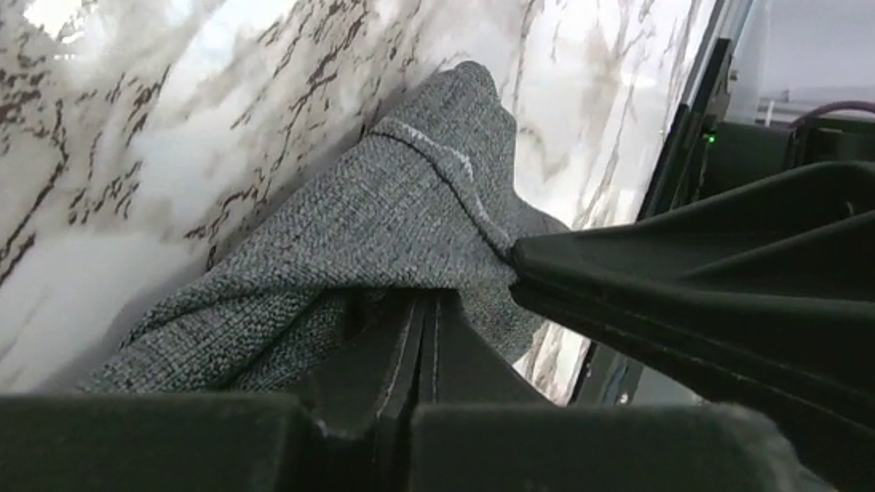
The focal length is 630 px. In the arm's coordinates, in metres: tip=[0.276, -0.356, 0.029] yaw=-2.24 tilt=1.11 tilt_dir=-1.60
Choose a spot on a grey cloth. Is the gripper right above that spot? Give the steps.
Grey cloth: at (417, 208)
Spot straight below the gripper: (429, 287)
Error right in the image ≈ -0.015 m
Error up in the image ≈ 0.025 m
Image right, in the arm's axes = (cos(yaw), sin(yaw)) = (cos(-2.24), sin(-2.24)) = (-0.620, -0.784)
Image up, in the arm's axes = (-sin(yaw), cos(yaw)) = (0.784, -0.620)
Move = error right * image right + error up * image up = -0.015 * (-0.620, -0.784) + 0.025 * (0.784, -0.620) = (0.029, -0.004) m
Target = tip + move = (0.276, -0.356) + (0.029, -0.004) = (0.305, -0.360) m
Distance to move = sqrt(0.029^2 + (-0.004)^2) = 0.029 m
Lined up (within 0.02 m)? 0.029 >= 0.02, so no
